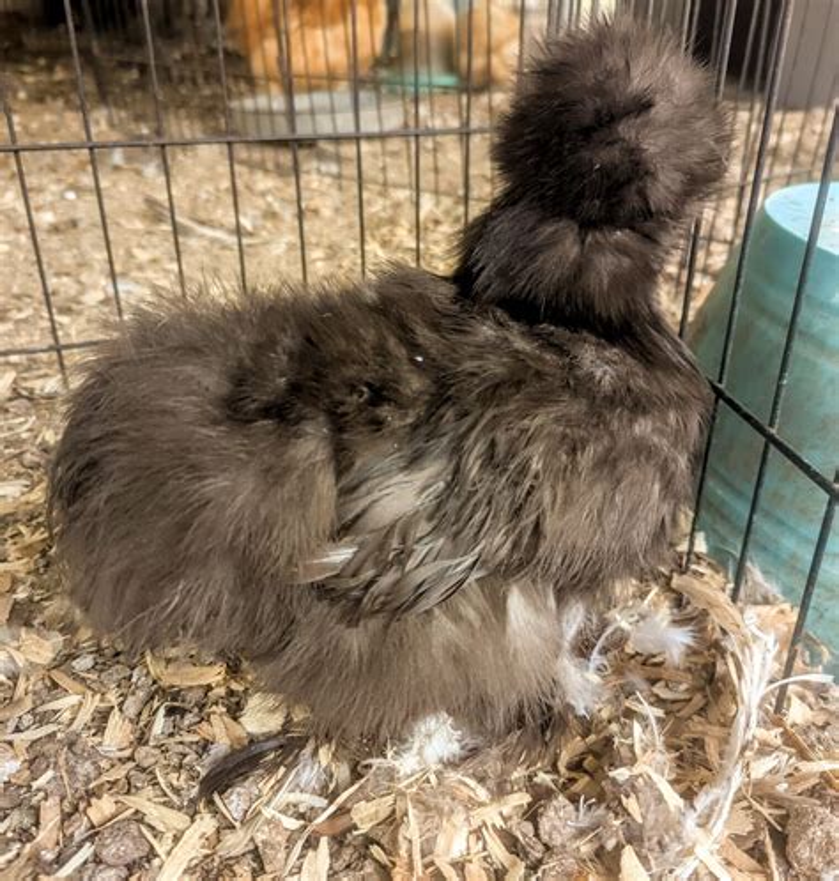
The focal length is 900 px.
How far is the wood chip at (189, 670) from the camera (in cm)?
46.1
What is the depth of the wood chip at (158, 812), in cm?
39.9
